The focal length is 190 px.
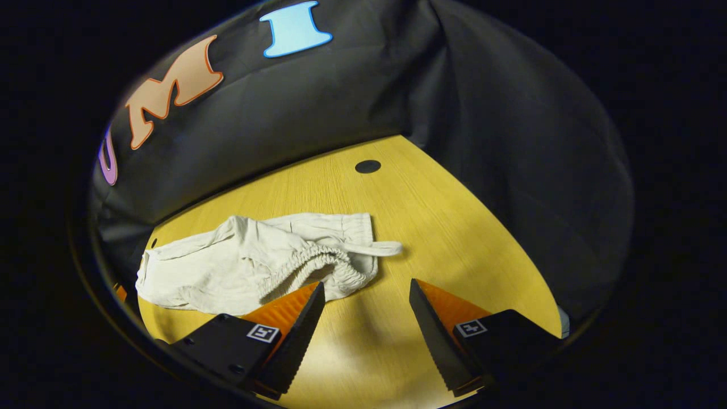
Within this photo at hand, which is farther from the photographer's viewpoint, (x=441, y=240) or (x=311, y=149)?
(x=311, y=149)

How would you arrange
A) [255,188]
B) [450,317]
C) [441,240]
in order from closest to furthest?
[450,317] < [441,240] < [255,188]

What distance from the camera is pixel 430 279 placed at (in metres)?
0.182

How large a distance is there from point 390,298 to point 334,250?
8.5cm

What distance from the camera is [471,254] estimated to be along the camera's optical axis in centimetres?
19.4

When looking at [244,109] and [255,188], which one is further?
[255,188]

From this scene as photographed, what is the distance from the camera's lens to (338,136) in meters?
0.403

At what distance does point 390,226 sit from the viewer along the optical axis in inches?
9.78

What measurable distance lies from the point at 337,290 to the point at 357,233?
9.1cm

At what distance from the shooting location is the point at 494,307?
0.136 metres

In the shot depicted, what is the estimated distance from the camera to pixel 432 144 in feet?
1.620

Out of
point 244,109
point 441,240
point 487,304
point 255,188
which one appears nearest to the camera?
point 487,304

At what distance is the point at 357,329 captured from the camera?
15.3cm

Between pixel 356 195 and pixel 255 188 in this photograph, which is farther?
pixel 255 188

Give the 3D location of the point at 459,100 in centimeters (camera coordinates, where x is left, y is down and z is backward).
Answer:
(-28.3, -36.4, -39.0)

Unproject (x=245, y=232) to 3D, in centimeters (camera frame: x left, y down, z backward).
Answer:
(19.1, 4.2, -24.6)

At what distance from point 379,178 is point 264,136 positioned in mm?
277

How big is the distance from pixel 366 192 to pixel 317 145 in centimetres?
20.6

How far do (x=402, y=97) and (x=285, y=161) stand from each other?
34.9 cm

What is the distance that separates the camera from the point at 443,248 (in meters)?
0.208

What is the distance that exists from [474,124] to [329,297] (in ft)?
1.927

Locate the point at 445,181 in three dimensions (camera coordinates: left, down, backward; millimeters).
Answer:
(-146, -56, -302)

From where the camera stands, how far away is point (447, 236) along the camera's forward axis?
22.1 centimetres
